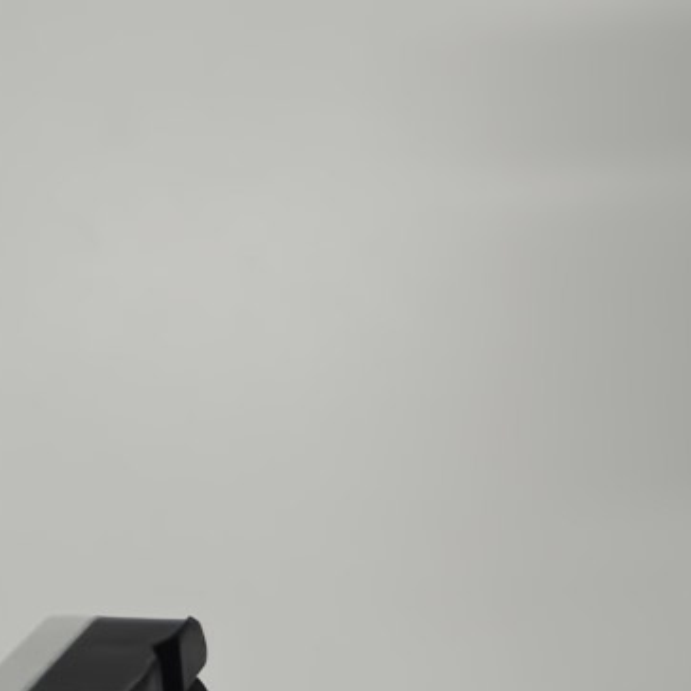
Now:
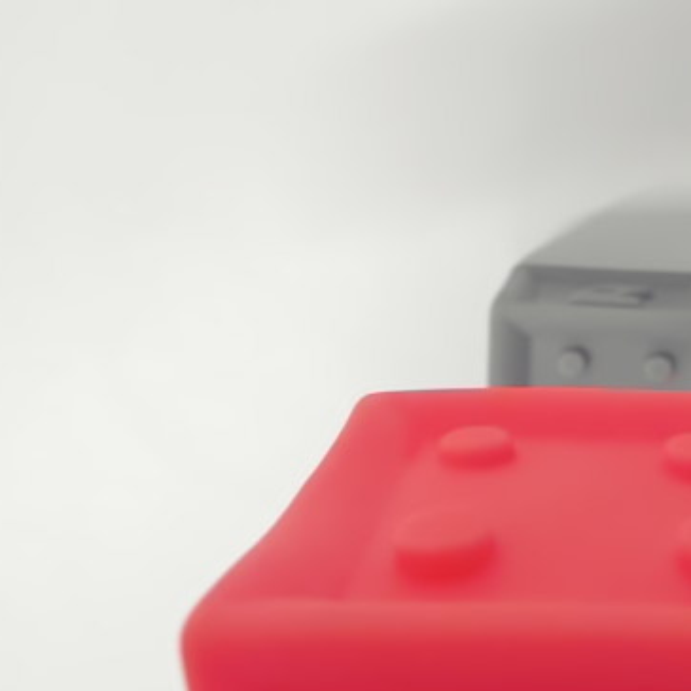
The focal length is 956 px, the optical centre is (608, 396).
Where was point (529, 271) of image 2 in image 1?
out of view
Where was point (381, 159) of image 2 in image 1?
out of view
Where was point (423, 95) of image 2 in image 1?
out of view
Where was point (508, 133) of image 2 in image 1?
out of view
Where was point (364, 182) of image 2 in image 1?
out of view
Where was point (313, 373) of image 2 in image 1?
[644, 238]
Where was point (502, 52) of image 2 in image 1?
out of view
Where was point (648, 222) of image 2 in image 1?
out of view
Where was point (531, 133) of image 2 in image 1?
out of view
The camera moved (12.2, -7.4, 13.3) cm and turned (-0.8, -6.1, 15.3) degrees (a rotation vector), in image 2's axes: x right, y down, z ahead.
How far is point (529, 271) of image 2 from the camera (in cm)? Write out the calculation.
Match in image 1: out of view, so can't triangulate
Depth by eye ~ 25.4 cm
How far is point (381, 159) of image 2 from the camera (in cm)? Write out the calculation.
Match in image 1: out of view, so can't triangulate
Depth by eye ~ 25.3 cm
